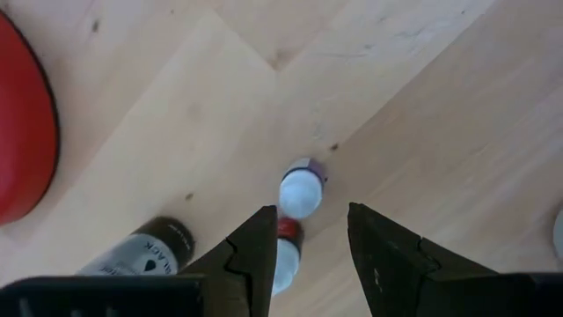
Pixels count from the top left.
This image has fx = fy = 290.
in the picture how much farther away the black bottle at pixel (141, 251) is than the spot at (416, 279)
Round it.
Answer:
0.07m.
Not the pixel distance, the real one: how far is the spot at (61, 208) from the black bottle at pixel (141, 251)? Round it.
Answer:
0.08m.
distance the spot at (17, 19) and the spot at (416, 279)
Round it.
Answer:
0.21m.
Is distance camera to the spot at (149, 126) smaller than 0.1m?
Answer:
No.
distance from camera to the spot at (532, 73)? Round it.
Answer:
0.12m.
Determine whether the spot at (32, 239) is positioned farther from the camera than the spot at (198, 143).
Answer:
Yes.
